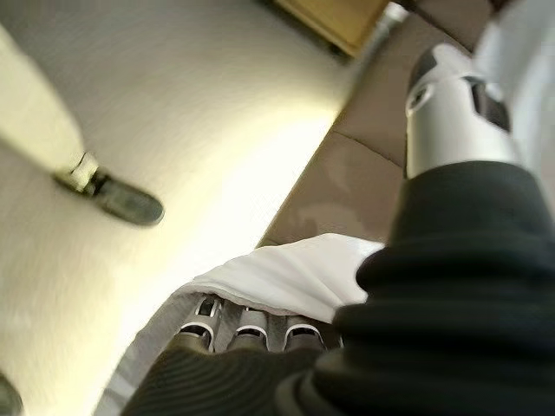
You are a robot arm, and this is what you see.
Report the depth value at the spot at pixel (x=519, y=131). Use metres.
0.330
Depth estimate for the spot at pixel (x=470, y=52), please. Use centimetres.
53.4
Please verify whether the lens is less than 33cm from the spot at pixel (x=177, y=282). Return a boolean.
False
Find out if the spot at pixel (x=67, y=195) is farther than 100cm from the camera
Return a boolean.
False
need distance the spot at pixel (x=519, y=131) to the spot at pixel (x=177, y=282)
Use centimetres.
52.2
